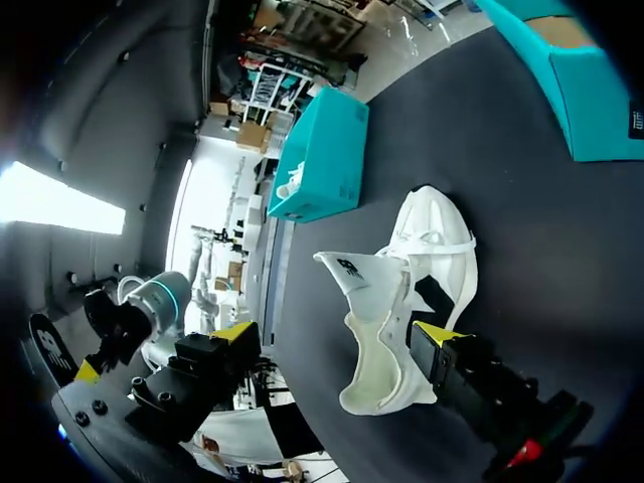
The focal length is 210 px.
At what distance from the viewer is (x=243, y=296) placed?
4.11 metres

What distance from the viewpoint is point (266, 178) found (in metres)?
3.64

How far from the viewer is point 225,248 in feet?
13.14

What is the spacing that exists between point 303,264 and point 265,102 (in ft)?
12.23

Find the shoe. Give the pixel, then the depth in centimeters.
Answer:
(403,303), 18.9 centimeters

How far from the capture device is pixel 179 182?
3.67 metres

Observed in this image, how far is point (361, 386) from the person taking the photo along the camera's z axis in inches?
8.21

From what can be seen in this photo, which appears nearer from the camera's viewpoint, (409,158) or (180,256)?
(409,158)

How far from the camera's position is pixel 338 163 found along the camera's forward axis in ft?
1.42

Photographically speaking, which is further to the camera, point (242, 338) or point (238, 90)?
point (238, 90)

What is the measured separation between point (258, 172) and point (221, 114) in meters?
1.82

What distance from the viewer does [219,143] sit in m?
4.00

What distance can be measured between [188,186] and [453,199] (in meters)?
5.14

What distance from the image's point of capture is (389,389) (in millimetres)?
193

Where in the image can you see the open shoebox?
(584, 70)

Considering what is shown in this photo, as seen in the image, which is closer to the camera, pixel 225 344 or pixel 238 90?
pixel 225 344

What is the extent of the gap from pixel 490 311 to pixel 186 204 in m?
5.15

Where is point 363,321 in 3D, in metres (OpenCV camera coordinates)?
(0.022, 0.058, 0.159)

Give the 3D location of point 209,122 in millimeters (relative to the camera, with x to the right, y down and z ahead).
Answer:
(-3024, -3014, 3744)
